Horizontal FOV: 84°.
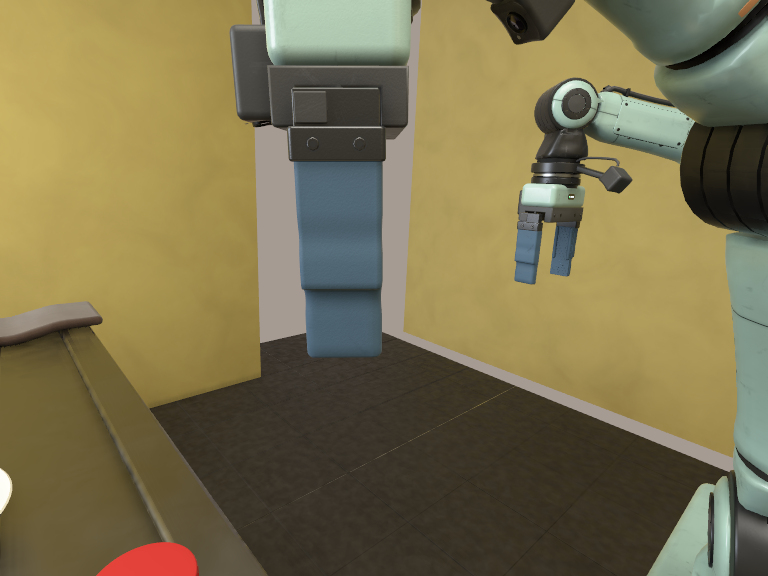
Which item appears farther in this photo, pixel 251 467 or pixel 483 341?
pixel 483 341

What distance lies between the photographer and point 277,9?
141 millimetres

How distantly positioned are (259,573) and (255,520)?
1.492 m

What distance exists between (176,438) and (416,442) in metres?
1.268

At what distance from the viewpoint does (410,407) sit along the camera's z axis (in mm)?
2682

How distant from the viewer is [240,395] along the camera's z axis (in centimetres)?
273.9

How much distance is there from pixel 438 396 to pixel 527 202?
2.409m

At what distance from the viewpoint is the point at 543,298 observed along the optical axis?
299.0 cm

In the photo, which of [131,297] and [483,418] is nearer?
[131,297]

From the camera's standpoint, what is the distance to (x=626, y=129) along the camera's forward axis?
56.3cm

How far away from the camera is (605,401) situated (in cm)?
276.4

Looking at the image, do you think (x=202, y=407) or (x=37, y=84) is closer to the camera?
(x=37, y=84)

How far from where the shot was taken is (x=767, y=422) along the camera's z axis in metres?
0.291

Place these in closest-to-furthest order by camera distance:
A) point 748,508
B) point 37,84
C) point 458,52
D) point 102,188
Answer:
point 748,508, point 37,84, point 102,188, point 458,52

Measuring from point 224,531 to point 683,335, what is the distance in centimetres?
265.8

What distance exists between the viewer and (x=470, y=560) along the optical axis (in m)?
1.594

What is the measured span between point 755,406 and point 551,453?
2.221m

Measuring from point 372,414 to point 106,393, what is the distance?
1.919 m

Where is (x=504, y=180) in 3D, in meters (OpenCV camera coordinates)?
(0.869, -0.775, 3.098)

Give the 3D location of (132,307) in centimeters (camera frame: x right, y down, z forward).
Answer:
(-138.7, 10.8, 237.0)

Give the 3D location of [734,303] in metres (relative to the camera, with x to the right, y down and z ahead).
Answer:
(0.229, 0.010, 0.281)

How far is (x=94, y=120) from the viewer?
209.2 cm

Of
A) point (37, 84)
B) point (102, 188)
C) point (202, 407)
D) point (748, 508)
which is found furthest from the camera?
point (202, 407)
